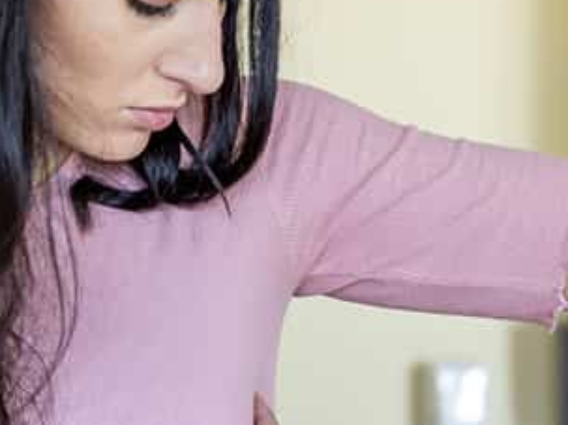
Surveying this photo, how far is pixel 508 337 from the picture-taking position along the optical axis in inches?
112

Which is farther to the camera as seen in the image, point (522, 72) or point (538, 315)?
point (522, 72)

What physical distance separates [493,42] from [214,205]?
155 centimetres

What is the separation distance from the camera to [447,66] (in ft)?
9.14

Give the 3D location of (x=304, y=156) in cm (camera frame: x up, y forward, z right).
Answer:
(3, 132, 1)

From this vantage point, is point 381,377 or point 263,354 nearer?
point 263,354

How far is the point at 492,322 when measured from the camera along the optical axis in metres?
2.78

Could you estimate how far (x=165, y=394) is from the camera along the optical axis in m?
1.25

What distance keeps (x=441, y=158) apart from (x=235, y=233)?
5.1 inches

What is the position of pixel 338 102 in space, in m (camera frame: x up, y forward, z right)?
(0.07, 1.35, 0.03)

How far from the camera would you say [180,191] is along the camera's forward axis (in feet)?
4.19

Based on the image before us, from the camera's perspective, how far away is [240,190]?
1.30 metres

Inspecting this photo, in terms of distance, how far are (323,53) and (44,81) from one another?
1.55 metres

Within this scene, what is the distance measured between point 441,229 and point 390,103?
1.45 meters

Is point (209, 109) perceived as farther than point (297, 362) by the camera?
No

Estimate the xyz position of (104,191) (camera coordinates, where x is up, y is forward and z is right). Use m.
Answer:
(0.01, 1.27, -0.10)

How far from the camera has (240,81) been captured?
51.1 inches

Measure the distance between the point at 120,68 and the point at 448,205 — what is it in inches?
9.5

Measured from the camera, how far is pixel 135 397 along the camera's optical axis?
1.25m

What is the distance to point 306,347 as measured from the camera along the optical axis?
2.78 m

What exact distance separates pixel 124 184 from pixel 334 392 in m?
1.54
